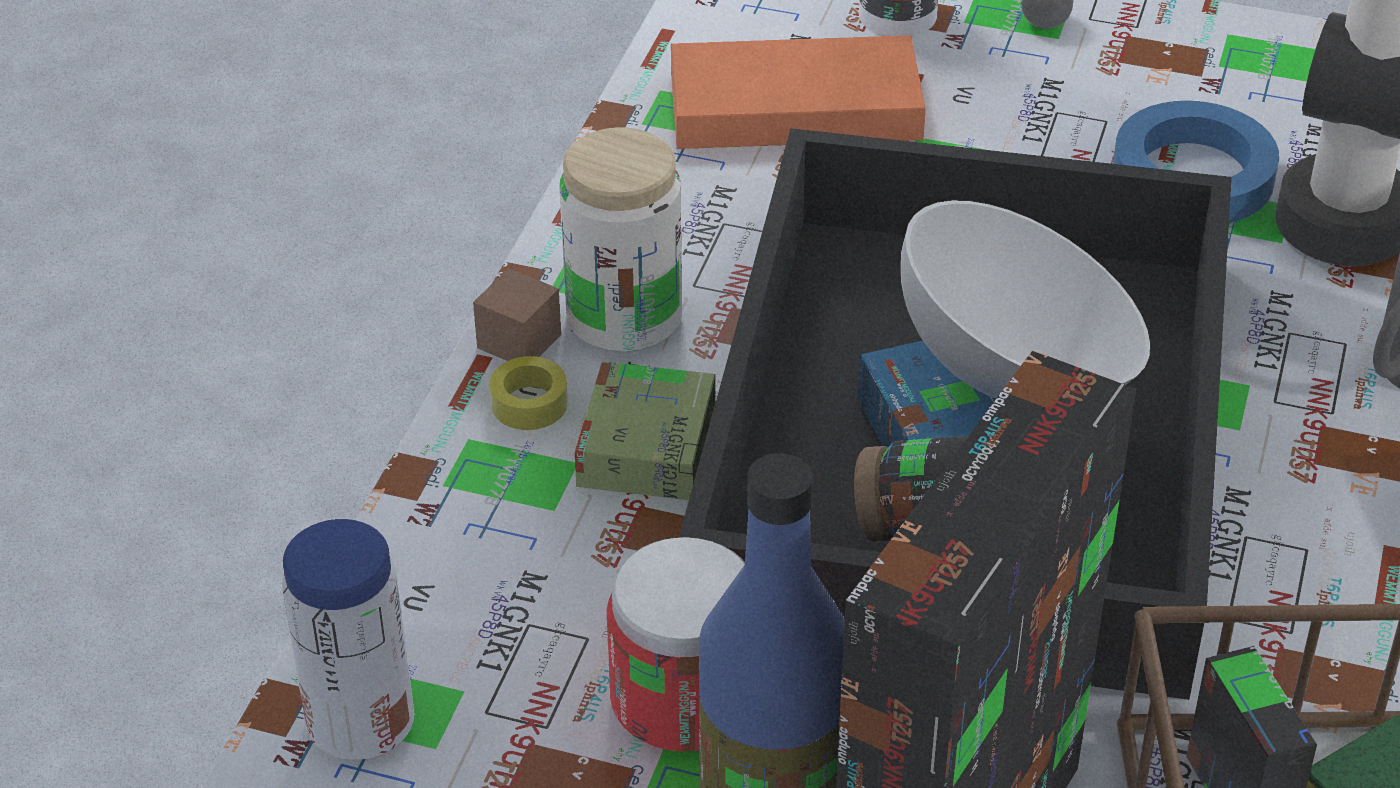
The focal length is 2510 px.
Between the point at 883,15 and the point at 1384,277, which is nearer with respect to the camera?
the point at 1384,277

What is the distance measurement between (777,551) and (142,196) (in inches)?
76.34

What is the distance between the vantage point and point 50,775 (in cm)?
231.8

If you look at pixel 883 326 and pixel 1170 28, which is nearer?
pixel 883 326

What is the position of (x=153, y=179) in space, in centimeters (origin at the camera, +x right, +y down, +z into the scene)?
(-64.9, -25.5, 297.5)

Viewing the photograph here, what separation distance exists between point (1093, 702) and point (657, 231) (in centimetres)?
41.1

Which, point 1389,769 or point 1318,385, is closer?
point 1389,769

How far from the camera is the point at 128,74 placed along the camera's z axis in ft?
10.275

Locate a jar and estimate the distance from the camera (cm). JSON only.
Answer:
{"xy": [348, 638], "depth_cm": 134.0}

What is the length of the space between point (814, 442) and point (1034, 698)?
1.246 feet

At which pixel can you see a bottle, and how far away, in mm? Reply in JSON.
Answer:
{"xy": [772, 649], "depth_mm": 1195}

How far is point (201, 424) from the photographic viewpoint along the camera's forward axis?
2664mm

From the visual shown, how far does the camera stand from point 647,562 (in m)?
1.396

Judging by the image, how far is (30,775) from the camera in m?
2.319

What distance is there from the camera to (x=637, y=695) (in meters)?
1.392

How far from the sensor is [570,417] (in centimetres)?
162.2

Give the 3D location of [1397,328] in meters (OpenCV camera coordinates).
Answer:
(0.438, -0.041, 1.574)

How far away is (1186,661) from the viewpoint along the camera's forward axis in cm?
142.4

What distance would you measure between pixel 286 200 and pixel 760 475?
188.2 cm
